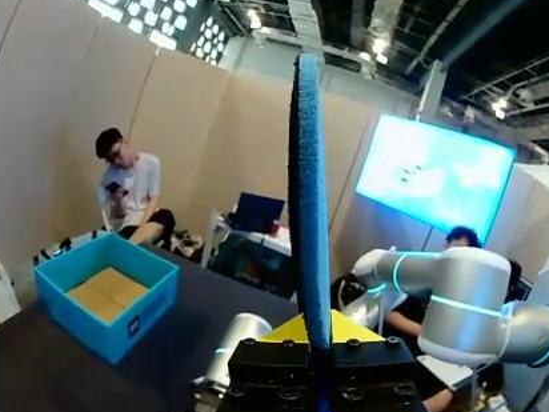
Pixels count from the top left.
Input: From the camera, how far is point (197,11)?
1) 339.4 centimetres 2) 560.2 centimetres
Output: 2
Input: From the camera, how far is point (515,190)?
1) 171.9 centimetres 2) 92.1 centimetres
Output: 1
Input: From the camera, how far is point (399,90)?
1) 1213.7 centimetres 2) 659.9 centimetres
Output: 2
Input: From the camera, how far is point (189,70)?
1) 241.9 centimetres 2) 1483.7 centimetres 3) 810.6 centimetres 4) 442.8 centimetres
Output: 1
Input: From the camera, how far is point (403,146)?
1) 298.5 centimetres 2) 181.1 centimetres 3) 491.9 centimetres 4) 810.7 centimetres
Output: 2
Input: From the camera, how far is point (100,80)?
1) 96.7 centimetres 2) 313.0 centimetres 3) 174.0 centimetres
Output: 3
